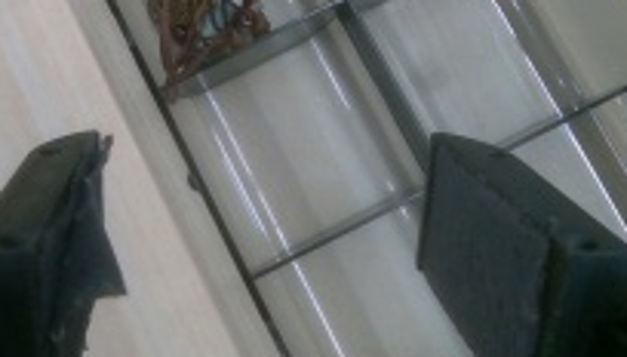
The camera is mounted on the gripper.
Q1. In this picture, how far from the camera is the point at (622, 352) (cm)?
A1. 7.6

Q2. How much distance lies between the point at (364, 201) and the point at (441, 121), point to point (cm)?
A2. 3.5

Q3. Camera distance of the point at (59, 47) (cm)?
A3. 20.7

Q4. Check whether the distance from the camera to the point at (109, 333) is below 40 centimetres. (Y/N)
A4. Y.

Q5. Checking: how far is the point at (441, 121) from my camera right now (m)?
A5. 0.217

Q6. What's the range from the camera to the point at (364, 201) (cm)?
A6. 21.4

